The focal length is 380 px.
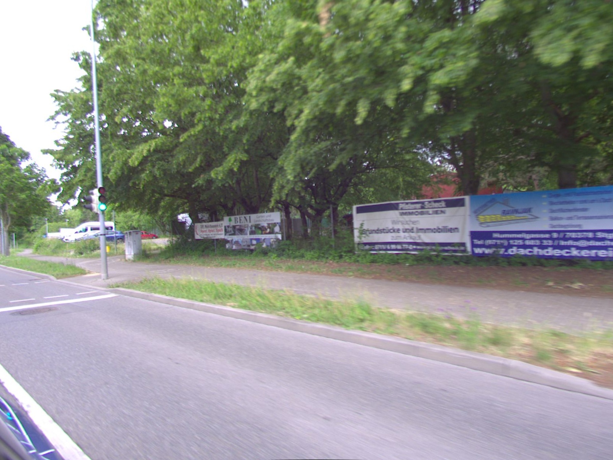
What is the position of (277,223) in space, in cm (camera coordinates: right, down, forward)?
(-117, -24, 1565)

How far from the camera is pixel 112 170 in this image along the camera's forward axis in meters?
14.6

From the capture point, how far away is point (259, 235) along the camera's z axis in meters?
16.5

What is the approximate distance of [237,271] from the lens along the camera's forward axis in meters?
13.8

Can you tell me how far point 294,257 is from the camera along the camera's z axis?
14.5 metres

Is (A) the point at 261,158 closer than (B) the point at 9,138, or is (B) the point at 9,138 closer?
(A) the point at 261,158

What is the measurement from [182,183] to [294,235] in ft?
17.6

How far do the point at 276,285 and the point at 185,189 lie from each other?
8108 mm

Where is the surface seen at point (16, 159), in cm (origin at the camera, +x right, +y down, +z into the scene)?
(-2392, -565, 3232)

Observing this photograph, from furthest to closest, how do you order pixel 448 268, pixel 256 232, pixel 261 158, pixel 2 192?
pixel 2 192, pixel 256 232, pixel 261 158, pixel 448 268

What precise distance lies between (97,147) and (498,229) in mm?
15191

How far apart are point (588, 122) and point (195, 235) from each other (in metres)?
17.4

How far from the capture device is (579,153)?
26.2 feet

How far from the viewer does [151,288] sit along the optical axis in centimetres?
1051

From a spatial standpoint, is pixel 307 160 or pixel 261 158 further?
pixel 261 158

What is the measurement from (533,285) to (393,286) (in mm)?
2854

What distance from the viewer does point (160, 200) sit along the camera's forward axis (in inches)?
765

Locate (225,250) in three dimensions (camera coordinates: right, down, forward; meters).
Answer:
(-3.77, 0.91, 17.99)

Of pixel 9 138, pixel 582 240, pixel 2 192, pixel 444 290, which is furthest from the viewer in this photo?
pixel 9 138

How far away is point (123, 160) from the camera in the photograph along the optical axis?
14040mm

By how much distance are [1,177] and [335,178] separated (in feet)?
100

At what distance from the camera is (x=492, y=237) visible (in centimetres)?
983

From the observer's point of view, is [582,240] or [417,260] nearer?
[582,240]
